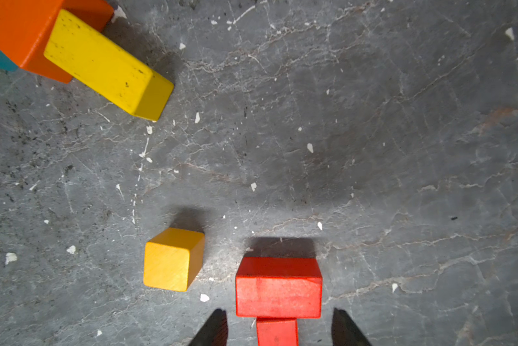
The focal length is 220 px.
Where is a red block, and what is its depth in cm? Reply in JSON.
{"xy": [277, 284], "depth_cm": 14.9}
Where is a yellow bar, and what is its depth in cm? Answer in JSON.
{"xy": [79, 49], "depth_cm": 12.5}
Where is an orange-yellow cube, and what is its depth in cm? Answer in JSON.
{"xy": [174, 251], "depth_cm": 14.3}
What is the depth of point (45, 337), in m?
0.188
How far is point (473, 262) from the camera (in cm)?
17.6
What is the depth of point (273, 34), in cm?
14.9
